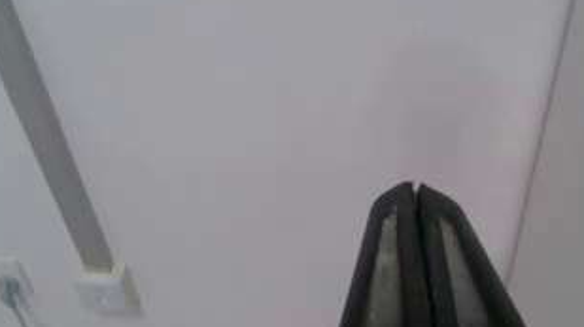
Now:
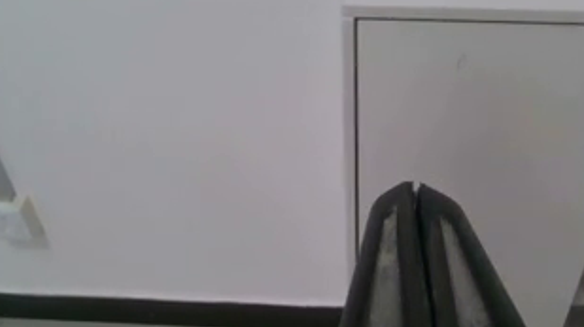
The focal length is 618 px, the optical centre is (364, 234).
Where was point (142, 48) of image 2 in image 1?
[287, 113]
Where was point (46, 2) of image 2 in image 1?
[180, 64]
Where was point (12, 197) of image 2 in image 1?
[110, 268]
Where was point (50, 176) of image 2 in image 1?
[157, 246]
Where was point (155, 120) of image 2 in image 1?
[289, 188]
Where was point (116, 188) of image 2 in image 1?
[231, 257]
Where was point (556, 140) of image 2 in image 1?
out of view
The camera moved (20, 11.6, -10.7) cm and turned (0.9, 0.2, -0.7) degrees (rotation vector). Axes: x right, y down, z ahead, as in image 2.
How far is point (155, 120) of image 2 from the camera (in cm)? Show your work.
Match in image 1: (289, 188)
Lens distortion: small
Corrected for the turn = (289, 188) rotated by (-0.9, -0.2, 0.7) degrees = (287, 197)
Disparity in x = 287 - 155 = 132 px
Pixels from centre = 287 - 364 = -77 px
Depth = (focal length × move right - pixels from centre × move ahead) / disparity = (618 × 20 - (-77) × (-10.7)) / 132 = (12360 - 823.9) / 132 = 11536.1 / 132 = 87.4 cm
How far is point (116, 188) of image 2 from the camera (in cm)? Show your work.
Match in image 1: (231, 257)
Lens distortion: small
Corrected for the turn = (231, 257) rotated by (-0.9, -0.2, 0.7) degrees = (228, 265)
Disparity in x = 228 - 116 = 112 px
Pixels from centre = 228 - 364 = -136 px
Depth = (focal length × move right - pixels from centre × move ahead) / disparity = (618 × 20 - (-136) × (-10.7)) / 112 = (12360 - 1455.2) / 112 = 10904.8 / 112 = 97.4 cm
